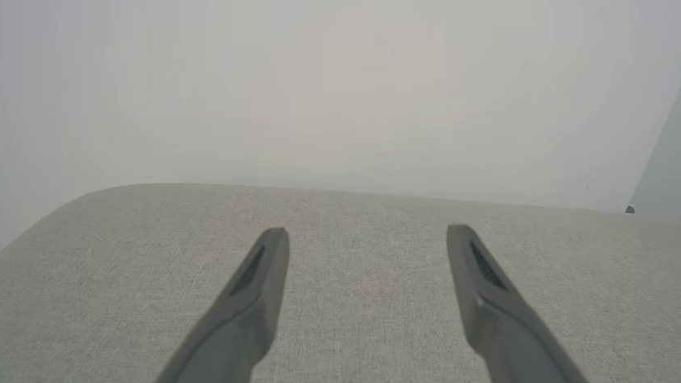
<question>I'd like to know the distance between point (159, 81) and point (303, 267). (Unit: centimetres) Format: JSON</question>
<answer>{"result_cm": 45.6}</answer>
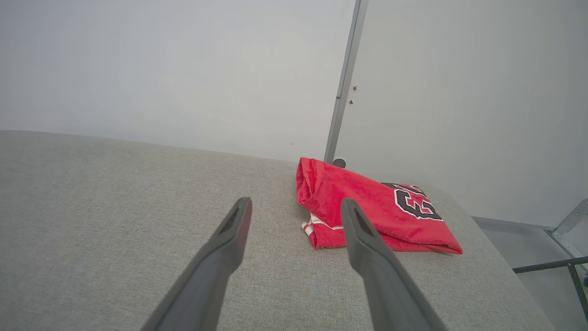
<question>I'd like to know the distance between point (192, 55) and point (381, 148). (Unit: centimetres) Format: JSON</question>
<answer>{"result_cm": 60.8}</answer>
